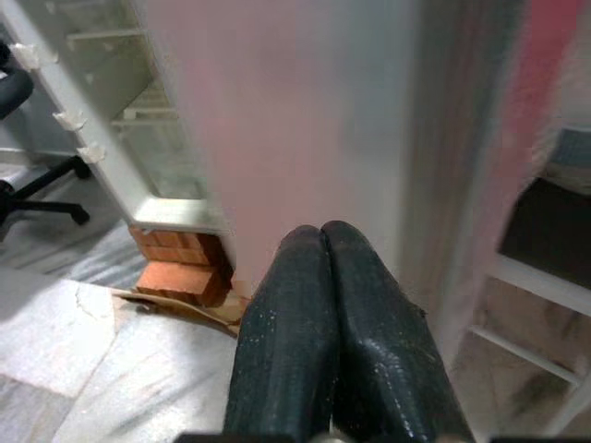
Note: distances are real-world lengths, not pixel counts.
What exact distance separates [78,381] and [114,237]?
486mm

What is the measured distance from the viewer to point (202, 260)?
0.988 m

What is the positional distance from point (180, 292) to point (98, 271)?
363 millimetres

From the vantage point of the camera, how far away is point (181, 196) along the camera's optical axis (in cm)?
92.6

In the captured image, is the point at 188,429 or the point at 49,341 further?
the point at 49,341

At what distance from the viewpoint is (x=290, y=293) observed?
6.3 cm

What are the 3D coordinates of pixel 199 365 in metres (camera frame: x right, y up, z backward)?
(-0.226, -0.336, -0.874)

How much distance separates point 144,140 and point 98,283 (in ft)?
1.708

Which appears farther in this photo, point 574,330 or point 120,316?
point 120,316

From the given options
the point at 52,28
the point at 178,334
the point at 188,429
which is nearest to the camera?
the point at 52,28

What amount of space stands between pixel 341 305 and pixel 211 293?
3.121 ft

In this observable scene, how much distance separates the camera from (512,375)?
797mm

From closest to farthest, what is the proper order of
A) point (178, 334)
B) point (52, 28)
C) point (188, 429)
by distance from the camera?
point (52, 28)
point (188, 429)
point (178, 334)

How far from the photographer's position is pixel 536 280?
1.567ft

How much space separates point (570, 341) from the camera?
0.805 m

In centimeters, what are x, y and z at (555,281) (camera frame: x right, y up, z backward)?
(32.4, -7.4, -46.3)

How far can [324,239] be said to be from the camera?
0.270ft

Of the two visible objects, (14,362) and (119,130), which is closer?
(119,130)

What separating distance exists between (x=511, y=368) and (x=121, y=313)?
3.166 ft

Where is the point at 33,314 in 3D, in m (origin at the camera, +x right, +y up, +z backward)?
(-0.746, -0.263, -1.062)

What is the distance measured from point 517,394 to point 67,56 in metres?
1.109

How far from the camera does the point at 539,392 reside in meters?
0.770

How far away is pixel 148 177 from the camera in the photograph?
35.66 inches
